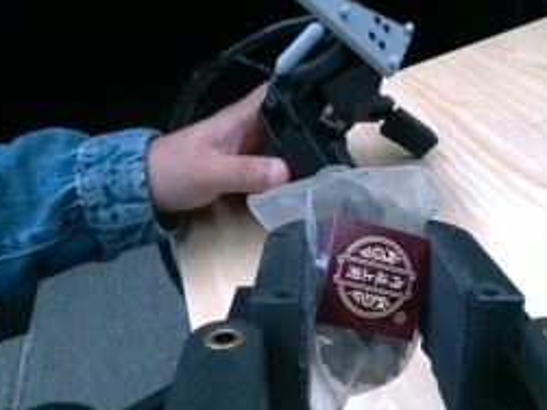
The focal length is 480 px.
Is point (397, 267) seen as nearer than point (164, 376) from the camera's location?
Yes

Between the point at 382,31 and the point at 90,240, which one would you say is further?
the point at 90,240

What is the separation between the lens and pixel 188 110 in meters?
0.34

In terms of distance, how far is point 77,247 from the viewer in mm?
331

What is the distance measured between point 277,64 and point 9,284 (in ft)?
0.76

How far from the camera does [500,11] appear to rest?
3.708 feet

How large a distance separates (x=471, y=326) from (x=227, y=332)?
0.123 ft

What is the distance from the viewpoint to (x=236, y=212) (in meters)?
0.37

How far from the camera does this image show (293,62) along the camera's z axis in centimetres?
27.0

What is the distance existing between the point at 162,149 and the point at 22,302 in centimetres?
125.1

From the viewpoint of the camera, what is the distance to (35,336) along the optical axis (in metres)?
1.27

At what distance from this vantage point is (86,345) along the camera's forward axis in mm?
1203

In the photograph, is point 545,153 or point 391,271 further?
point 545,153

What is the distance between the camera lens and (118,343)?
1.18 m

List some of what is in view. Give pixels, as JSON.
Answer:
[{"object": "clear tea packet", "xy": [365, 280]}]

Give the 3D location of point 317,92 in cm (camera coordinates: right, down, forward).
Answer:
(2.6, -6.5, 27.6)

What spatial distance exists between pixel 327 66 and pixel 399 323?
0.637 feet

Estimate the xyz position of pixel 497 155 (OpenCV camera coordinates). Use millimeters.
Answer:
(167, -37, 338)
